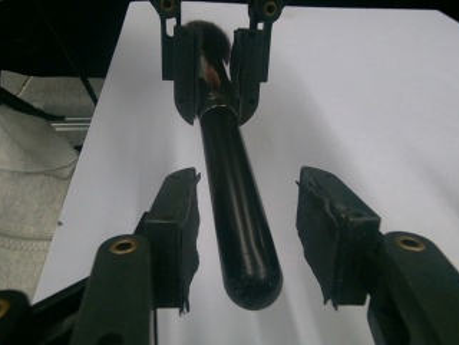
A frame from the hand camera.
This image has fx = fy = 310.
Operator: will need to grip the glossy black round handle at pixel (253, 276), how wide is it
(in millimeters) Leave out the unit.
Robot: 14
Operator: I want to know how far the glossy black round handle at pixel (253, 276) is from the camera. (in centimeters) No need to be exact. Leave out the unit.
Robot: 8
